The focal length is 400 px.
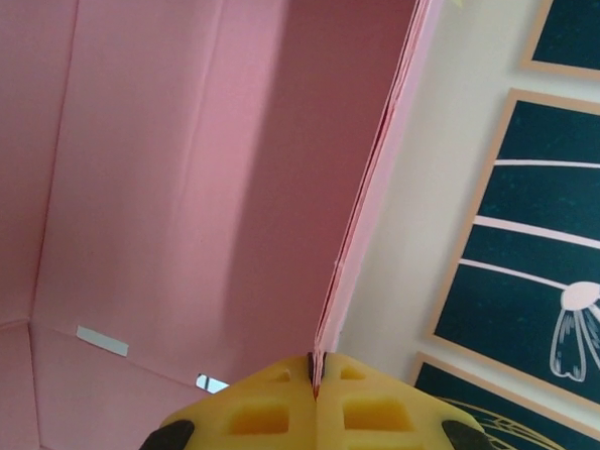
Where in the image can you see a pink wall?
[387,166]

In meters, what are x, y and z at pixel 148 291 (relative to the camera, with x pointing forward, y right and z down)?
(0.136, -0.052, 0.023)

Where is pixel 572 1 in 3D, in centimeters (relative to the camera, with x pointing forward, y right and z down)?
(41.5, 28.7, -23.5)

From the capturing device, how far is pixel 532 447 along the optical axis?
1.608 ft

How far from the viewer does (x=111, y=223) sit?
0.134 meters

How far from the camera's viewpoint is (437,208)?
0.502 m

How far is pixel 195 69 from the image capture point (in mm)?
125

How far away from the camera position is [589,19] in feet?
1.346

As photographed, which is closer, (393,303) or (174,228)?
(174,228)

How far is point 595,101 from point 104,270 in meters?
0.495

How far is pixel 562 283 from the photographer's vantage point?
0.452 meters

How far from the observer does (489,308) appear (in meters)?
0.490

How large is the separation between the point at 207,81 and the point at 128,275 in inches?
2.75

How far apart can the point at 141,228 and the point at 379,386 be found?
96 mm

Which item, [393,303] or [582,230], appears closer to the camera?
[582,230]

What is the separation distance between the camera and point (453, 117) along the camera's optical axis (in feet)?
1.572

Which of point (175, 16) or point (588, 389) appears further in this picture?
point (588, 389)

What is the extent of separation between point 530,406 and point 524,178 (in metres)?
0.283
